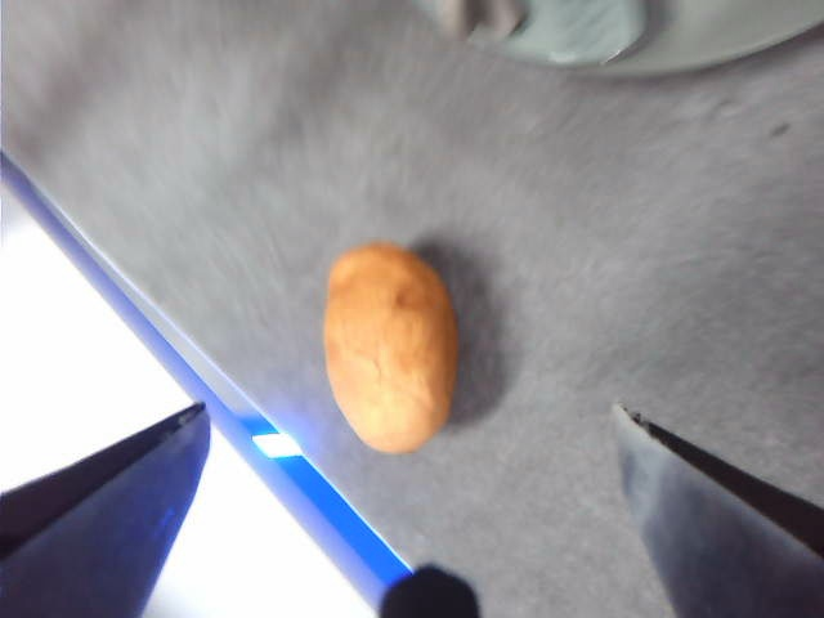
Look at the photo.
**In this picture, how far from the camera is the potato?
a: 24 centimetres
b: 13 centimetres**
a

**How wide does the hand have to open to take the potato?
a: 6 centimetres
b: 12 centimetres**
a

